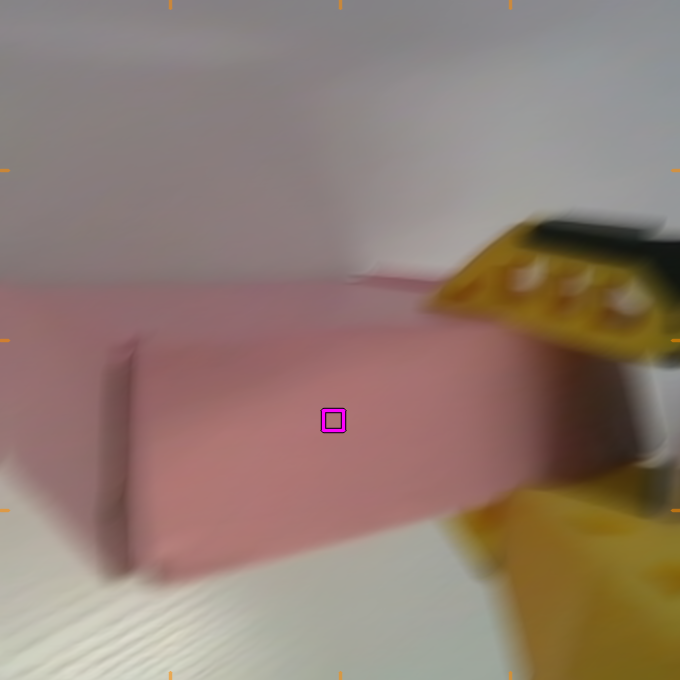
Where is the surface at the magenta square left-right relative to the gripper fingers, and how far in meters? My estimate is 0.016 metres right.
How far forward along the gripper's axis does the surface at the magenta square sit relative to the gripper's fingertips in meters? About 0.042 metres along the axis.
